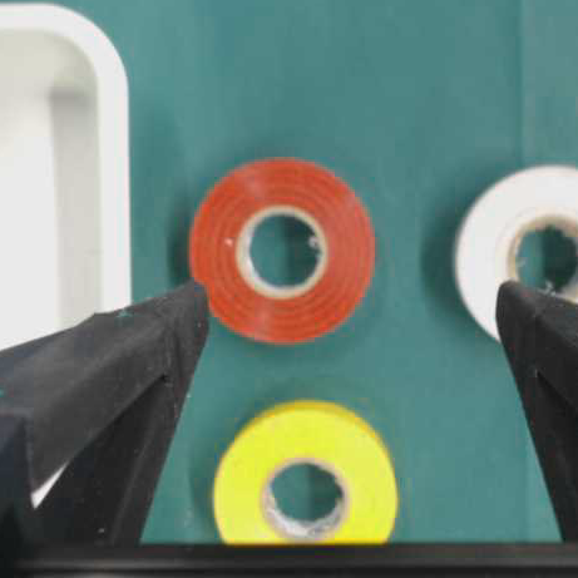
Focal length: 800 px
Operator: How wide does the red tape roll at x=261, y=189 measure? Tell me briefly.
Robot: Probably around 2.9 in.
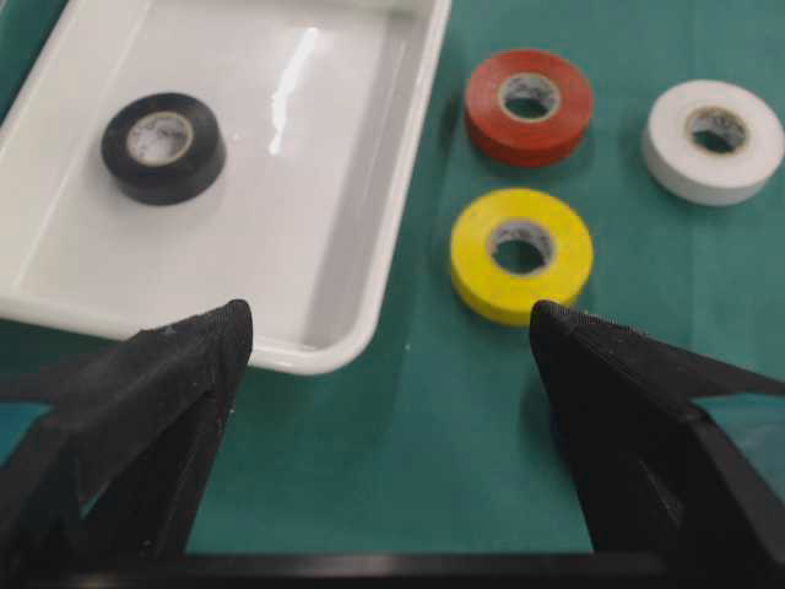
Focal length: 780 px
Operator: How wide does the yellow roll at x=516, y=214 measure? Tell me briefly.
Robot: Probably around 2.9 in.
